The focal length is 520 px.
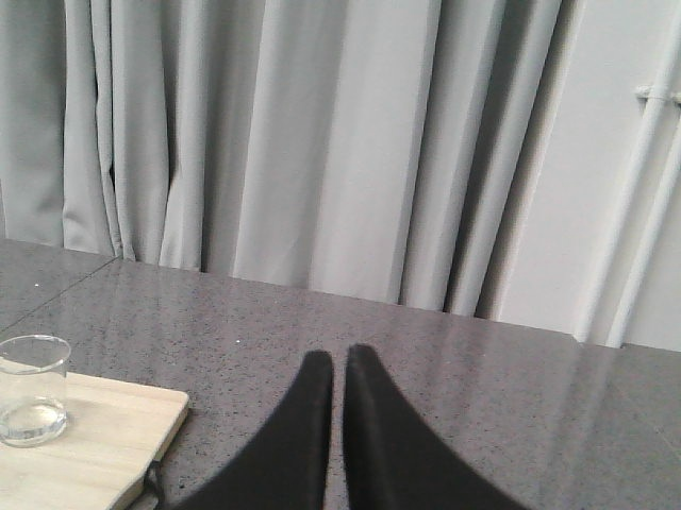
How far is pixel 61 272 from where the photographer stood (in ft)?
2.247

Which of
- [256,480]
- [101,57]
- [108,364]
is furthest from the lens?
[101,57]

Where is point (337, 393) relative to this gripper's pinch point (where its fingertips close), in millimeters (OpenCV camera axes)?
(-7, 116, 396)

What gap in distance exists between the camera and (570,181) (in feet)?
2.305

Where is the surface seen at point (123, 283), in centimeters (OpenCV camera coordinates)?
(-28.8, 5.2, 68.5)

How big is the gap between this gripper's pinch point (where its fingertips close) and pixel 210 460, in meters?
0.329

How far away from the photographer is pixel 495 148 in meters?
0.715

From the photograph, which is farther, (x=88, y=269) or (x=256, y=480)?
(x=88, y=269)

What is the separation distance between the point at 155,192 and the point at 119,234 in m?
0.080

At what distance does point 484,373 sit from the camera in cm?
60.5

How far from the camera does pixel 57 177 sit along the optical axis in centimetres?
76.0

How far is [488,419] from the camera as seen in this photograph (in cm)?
51.5

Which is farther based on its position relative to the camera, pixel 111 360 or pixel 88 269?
pixel 88 269

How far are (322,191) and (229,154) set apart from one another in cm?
14.2

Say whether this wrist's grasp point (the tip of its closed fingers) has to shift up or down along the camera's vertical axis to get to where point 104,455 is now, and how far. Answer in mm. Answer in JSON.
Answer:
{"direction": "down", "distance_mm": 114}

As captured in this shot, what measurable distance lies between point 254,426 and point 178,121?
45.1cm

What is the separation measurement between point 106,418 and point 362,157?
46.2 centimetres

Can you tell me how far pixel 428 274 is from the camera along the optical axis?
760mm

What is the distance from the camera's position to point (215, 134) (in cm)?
72.9

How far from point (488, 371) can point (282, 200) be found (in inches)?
14.05

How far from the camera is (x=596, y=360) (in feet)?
2.271

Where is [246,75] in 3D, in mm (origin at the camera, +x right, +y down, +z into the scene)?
(-133, -227, 708)

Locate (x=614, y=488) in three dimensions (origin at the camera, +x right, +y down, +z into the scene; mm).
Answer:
(229, 207, 445)

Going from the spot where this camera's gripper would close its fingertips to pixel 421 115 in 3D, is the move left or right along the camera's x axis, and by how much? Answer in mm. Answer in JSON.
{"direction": "right", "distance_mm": 101}

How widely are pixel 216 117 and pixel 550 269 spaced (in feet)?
1.688

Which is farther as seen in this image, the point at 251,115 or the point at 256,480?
the point at 251,115

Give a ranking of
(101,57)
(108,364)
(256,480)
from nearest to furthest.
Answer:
1. (256,480)
2. (108,364)
3. (101,57)
